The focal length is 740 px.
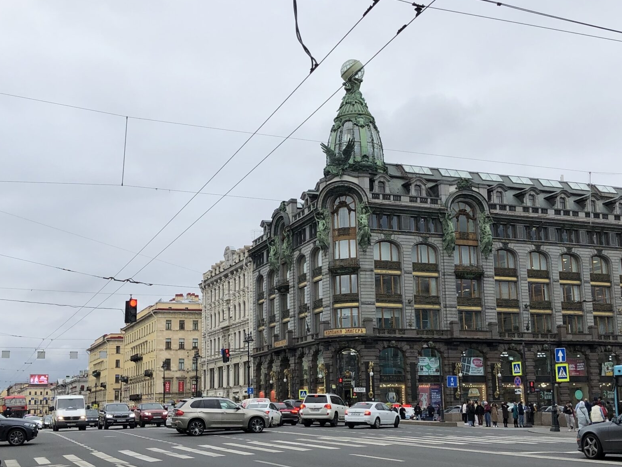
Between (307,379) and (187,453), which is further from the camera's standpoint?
(307,379)

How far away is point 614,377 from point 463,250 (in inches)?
1603

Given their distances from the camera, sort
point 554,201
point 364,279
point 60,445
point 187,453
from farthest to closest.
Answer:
point 554,201 > point 364,279 > point 60,445 > point 187,453

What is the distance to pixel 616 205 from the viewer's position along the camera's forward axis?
77.4 meters

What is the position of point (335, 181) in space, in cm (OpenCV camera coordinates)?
(209, -444, 6477)

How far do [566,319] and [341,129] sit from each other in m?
27.9

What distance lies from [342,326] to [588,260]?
88.7 ft

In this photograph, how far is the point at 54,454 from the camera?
22955 millimetres

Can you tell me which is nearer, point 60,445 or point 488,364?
point 60,445

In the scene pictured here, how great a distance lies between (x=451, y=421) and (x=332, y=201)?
24.1 metres

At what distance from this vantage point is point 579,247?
241 feet

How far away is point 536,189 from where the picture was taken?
74337 mm

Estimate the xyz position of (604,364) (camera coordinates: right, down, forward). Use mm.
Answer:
(27957, 12441, 71256)

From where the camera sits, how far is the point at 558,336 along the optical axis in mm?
69772

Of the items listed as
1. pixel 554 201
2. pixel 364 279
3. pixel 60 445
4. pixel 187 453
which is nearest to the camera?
pixel 187 453

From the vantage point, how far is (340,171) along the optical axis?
218ft

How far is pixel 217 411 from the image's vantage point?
3250 centimetres

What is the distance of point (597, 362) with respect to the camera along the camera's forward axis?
234 feet

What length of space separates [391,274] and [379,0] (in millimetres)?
52273

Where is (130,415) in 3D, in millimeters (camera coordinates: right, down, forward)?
(-11307, 11334, 45850)

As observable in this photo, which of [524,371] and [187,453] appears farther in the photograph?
[524,371]

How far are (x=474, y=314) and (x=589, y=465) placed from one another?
5204 centimetres

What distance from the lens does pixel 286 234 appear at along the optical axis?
7356 centimetres
